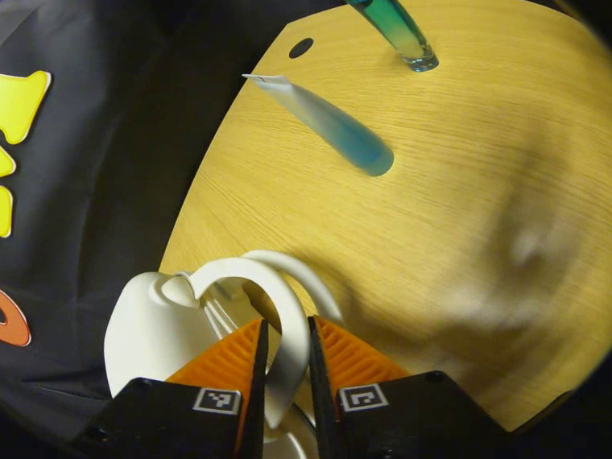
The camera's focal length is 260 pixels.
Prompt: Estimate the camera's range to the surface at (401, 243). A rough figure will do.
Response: Around 17 centimetres.

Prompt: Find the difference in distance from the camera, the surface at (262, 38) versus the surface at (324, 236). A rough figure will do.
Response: Approximately 15 centimetres.

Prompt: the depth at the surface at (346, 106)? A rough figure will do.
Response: It's about 23 centimetres away.

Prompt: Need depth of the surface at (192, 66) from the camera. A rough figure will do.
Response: 33 centimetres.

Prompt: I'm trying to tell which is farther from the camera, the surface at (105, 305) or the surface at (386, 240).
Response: Farther: the surface at (105, 305)

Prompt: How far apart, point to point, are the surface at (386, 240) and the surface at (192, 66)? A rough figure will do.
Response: They're about 44 centimetres apart.

